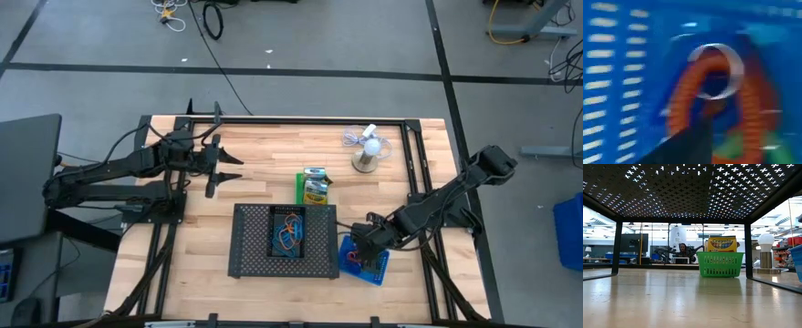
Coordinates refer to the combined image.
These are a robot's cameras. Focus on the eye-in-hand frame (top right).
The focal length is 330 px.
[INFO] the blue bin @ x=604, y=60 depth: 16 cm
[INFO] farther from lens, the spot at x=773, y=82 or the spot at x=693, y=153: the spot at x=773, y=82
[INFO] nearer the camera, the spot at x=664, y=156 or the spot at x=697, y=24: the spot at x=664, y=156
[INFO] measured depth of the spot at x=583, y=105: 15 cm
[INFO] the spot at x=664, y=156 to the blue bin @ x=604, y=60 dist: 9 cm
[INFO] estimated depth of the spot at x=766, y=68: 17 cm
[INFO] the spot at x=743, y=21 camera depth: 17 cm
